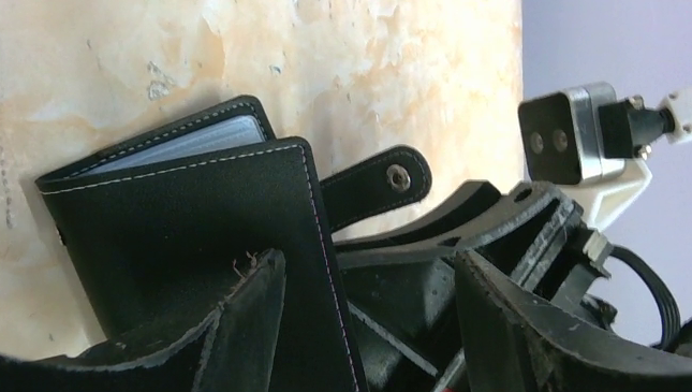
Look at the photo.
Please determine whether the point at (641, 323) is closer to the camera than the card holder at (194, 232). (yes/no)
No

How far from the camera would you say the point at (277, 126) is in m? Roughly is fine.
0.21 m

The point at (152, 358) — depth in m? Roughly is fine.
0.07 m

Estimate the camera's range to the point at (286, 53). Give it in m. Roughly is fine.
0.21 m

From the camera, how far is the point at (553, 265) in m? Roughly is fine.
0.16 m

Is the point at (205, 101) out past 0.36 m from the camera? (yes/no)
No

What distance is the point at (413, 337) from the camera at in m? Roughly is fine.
0.16 m

